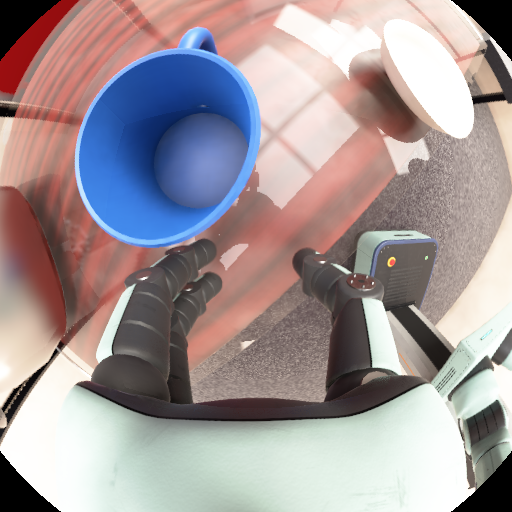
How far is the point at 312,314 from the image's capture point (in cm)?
115.7

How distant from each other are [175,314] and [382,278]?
935 millimetres

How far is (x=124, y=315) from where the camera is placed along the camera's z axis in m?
0.056

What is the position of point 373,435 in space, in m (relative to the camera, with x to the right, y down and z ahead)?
(0.020, 0.031, 0.019)

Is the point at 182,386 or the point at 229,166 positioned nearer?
the point at 182,386

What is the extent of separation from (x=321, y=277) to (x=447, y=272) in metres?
1.888

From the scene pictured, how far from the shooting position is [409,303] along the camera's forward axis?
2.751 ft

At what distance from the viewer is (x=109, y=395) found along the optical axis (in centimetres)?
2.5

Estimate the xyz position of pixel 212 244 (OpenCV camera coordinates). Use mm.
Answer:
(-34, -9, 149)

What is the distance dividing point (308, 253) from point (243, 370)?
153.2 cm

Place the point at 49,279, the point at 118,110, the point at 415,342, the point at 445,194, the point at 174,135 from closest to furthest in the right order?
the point at 118,110, the point at 174,135, the point at 49,279, the point at 415,342, the point at 445,194

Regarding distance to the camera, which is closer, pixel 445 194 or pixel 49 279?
pixel 49 279

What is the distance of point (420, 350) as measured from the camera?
0.545 m

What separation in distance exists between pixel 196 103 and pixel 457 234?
6.224 ft

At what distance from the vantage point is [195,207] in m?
0.146

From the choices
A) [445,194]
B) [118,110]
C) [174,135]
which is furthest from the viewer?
[445,194]

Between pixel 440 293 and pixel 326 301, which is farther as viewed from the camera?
pixel 440 293

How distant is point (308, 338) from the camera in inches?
48.71

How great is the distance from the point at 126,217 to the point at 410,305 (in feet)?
4.061

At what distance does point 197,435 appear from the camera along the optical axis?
19 mm

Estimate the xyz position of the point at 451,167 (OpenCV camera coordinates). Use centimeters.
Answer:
(141.4, -64.0, 77.7)

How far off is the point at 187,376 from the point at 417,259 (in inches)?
42.80

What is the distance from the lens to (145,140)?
0.107m
